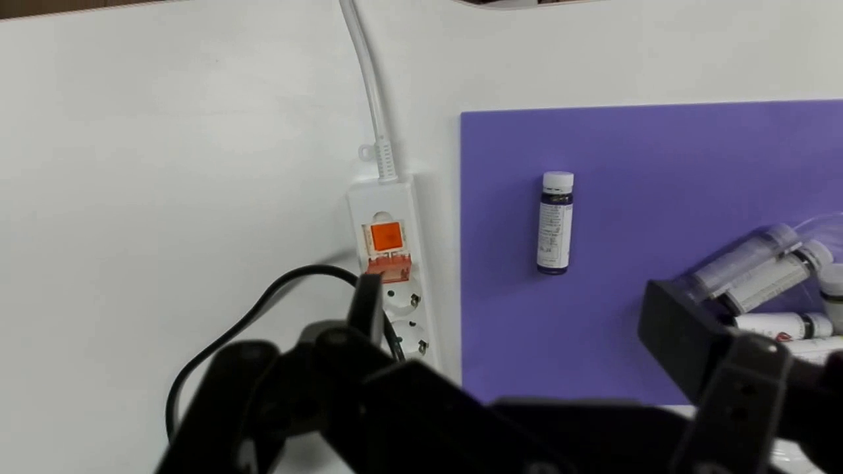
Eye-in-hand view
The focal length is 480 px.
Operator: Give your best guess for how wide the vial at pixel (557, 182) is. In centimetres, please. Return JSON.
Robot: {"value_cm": 2.4}
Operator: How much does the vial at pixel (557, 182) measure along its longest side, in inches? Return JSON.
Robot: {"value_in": 3.2}
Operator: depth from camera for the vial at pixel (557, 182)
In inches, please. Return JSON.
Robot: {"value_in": 14.3}
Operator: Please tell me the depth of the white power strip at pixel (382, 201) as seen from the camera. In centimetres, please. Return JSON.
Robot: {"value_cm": 35.8}
